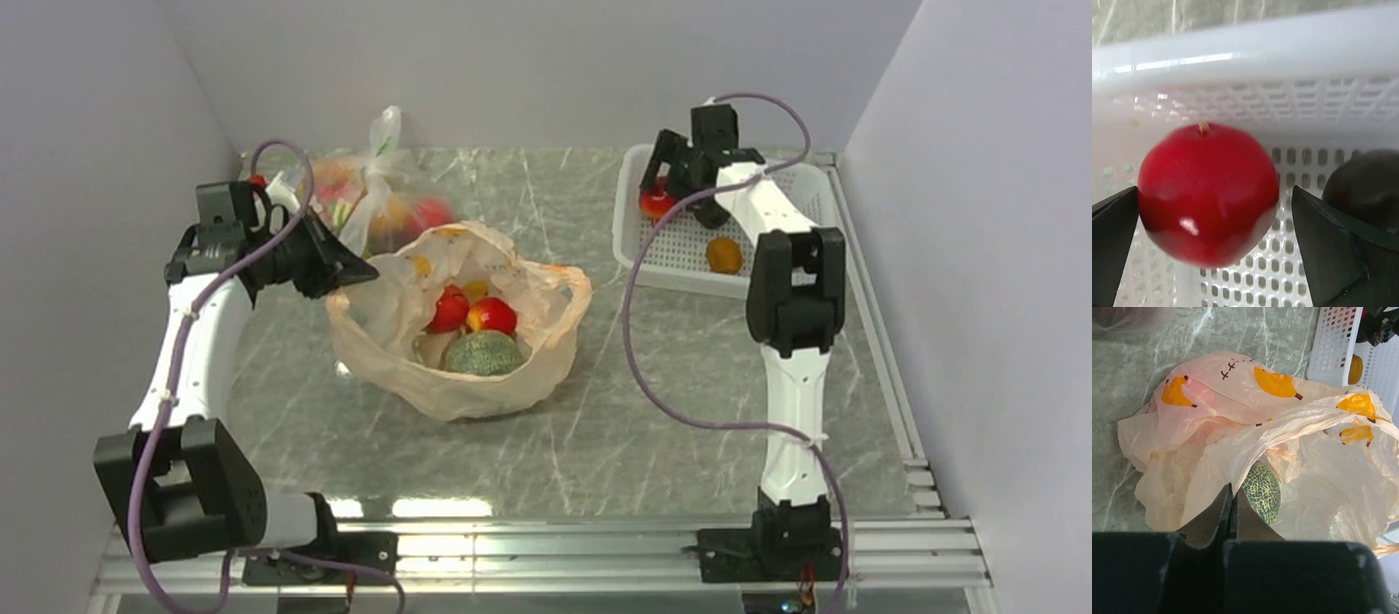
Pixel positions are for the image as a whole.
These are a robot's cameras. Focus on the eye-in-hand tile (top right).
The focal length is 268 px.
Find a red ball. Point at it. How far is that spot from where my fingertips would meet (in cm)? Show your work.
Where the fingertips would meet: pixel (1213, 194), depth: about 14.9 cm
Red ball: pixel (1205, 180), depth: about 11.7 cm
Forward = object depth - fingertip depth = 11.7 - 14.9 = -3.2 cm
Right of the fingertips: about -0.3 cm
Down from the fingertips: about -1.0 cm
Distance = sqrt(forward^2 + right^2 + down^2) = sqrt((-3.2)^2 + (-0.3)^2 + (-1.0)^2) = 3.4 cm
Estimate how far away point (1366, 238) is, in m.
0.079
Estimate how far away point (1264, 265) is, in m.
0.193
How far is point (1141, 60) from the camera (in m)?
0.080
